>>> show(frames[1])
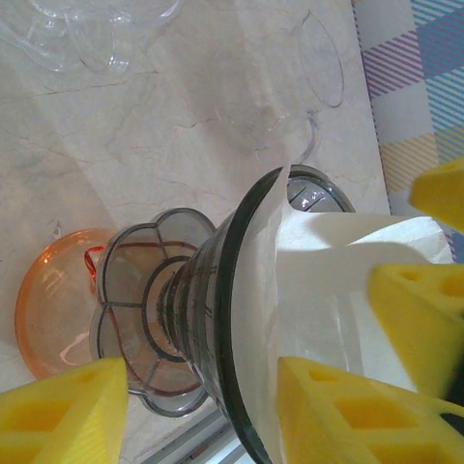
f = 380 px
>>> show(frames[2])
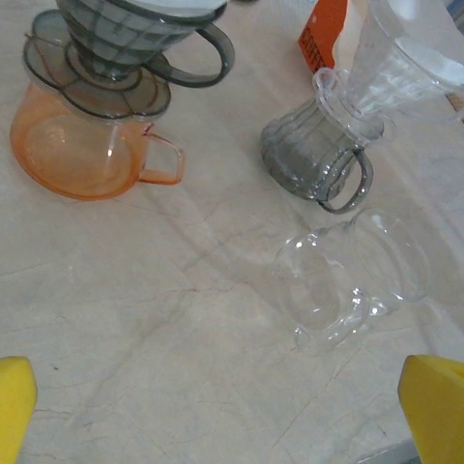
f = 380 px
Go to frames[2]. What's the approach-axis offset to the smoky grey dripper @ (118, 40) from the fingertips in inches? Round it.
6 in
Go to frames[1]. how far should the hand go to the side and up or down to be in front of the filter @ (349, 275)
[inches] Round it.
right: 2 in, up: 0 in
